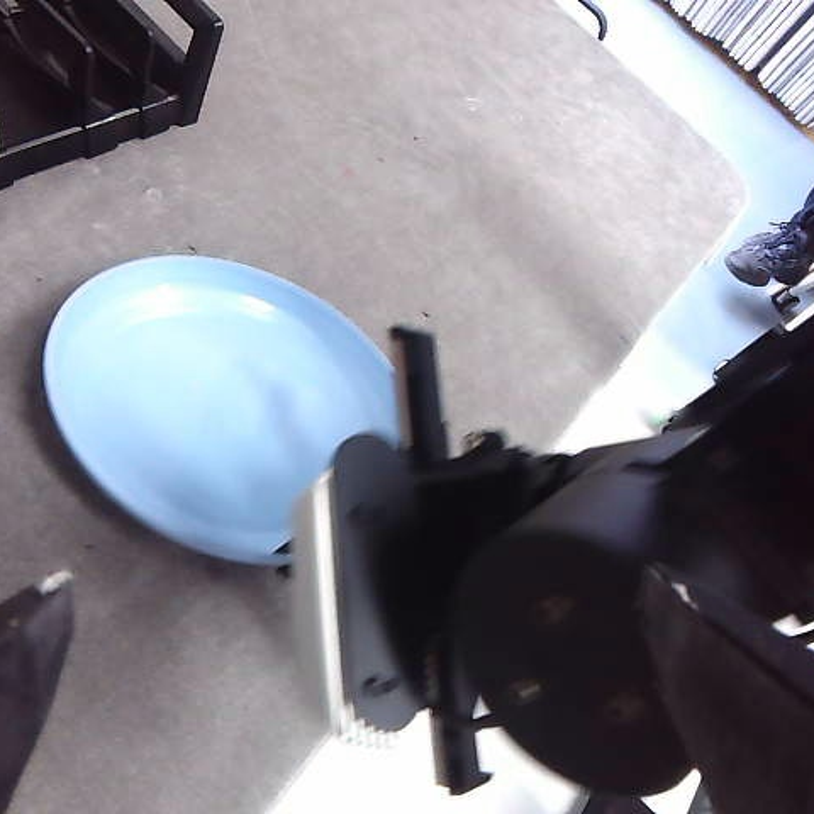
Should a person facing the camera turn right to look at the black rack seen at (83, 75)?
yes
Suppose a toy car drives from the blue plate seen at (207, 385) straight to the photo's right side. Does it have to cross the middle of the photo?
yes
